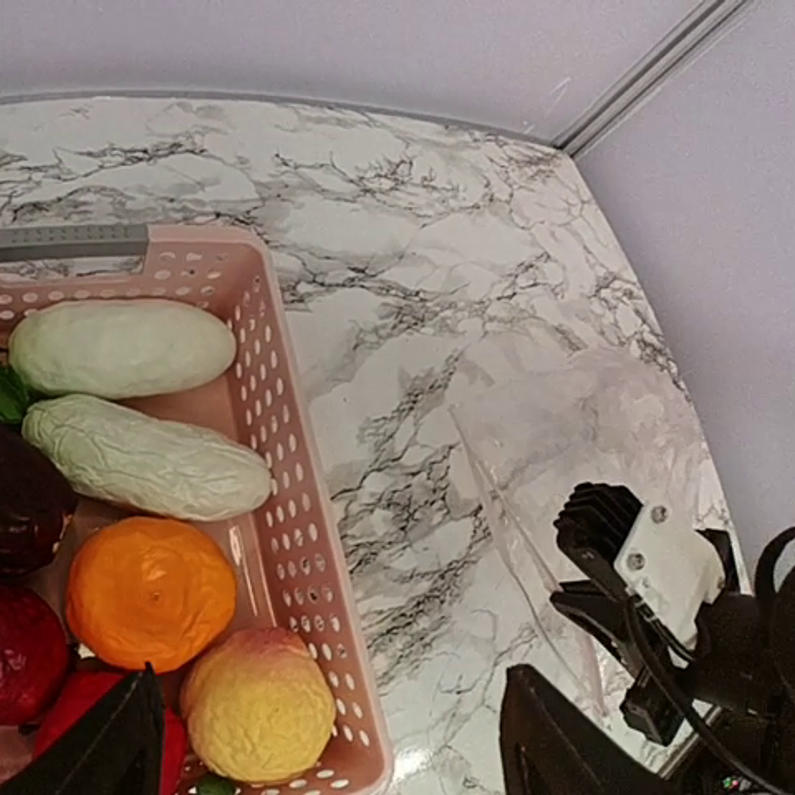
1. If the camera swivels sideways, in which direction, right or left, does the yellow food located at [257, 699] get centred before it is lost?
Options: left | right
left
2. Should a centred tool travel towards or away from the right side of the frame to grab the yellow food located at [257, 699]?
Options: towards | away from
away from
